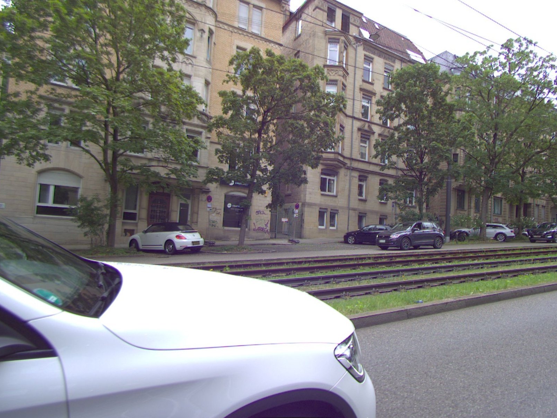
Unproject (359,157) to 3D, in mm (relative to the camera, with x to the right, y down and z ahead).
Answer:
(7038, -4246, 29298)

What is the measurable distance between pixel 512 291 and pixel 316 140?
498 inches

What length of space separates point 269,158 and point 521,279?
16160 mm

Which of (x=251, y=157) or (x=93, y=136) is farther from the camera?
(x=251, y=157)

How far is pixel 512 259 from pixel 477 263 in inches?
63.3

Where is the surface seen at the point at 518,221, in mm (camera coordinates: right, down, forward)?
(22476, 1137, 30902)

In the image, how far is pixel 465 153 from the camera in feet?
99.1

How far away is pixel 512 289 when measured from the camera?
6.39 metres

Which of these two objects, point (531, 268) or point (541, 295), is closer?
point (541, 295)

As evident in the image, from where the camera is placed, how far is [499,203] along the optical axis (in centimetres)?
3966

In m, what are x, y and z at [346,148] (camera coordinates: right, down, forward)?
(5.81, -4.91, 28.82)

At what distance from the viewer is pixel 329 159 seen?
89.3ft

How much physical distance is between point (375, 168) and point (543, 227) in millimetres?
14059

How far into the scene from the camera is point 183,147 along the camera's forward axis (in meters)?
14.5

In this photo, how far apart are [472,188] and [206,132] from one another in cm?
2505

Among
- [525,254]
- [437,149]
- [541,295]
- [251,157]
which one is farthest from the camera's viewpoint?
[437,149]

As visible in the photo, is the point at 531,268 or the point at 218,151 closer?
the point at 531,268

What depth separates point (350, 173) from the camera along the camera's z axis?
28981 mm

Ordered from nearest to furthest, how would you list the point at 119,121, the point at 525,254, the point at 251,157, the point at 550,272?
the point at 550,272
the point at 119,121
the point at 525,254
the point at 251,157

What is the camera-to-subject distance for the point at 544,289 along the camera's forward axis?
22.1 ft

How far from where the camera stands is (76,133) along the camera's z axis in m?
12.8

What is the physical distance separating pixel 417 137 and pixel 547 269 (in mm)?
17006

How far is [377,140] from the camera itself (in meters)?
25.3
